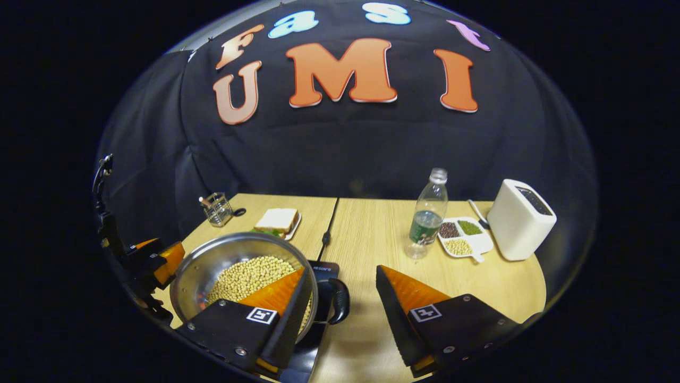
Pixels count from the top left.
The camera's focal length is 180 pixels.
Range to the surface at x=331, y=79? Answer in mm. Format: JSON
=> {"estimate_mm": 445}
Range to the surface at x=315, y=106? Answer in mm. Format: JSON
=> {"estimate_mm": 514}
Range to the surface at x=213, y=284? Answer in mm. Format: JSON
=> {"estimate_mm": 233}
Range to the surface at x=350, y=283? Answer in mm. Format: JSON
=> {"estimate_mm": 307}
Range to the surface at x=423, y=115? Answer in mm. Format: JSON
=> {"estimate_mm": 457}
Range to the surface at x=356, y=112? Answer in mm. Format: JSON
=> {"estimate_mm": 505}
